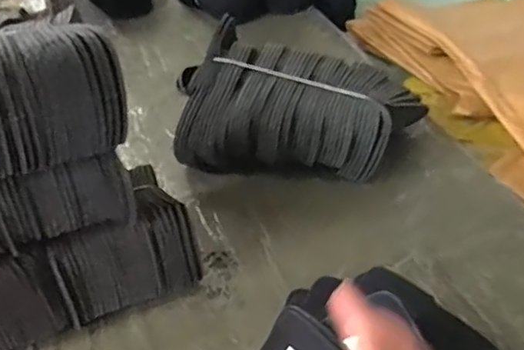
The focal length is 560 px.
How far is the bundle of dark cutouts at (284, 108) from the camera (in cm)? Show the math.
Opposite edges: (177, 79), (384, 152)
True size ≈ 25.1 cm
Apparent size = √((384 − 177)² + (152 − 79)²) = 219 px
Depth = focal length × true size / apparent size = 560 × 25.1 / 219 = 64.2 cm
